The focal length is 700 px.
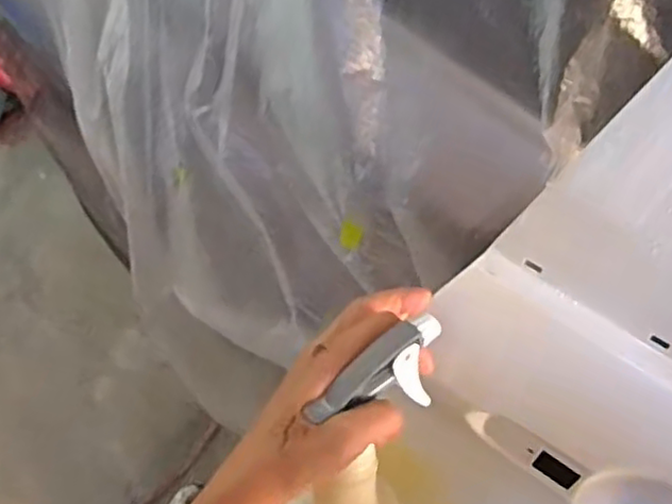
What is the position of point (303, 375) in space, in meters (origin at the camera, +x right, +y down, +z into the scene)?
(-0.018, 0.075, 0.424)

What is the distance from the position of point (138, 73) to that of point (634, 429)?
0.591 m

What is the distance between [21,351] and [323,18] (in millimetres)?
1546

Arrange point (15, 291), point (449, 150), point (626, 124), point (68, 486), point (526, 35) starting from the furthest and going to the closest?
point (15, 291) → point (68, 486) → point (449, 150) → point (526, 35) → point (626, 124)

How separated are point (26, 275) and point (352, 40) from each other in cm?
162.9

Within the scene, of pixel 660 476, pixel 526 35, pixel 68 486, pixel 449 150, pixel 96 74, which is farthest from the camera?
pixel 68 486

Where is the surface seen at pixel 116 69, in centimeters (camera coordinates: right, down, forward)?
(-22.1, -18.6, 76.5)

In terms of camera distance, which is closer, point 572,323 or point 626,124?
point 626,124

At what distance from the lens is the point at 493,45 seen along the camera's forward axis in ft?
1.694

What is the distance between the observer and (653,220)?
0.382 meters

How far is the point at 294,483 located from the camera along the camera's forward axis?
397 mm

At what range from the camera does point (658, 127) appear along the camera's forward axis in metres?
0.353

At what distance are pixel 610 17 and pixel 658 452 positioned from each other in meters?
0.279

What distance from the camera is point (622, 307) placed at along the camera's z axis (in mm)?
425

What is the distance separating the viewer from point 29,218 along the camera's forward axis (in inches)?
80.08

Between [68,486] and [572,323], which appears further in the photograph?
[68,486]

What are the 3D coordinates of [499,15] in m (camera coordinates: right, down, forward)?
(0.119, -0.170, 0.506)

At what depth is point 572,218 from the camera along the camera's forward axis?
415 mm

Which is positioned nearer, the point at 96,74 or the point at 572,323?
the point at 572,323

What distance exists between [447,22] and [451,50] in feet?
0.066

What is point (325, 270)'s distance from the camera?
70.6cm

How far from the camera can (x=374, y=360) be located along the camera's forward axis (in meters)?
0.413

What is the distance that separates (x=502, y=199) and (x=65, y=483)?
4.895 feet
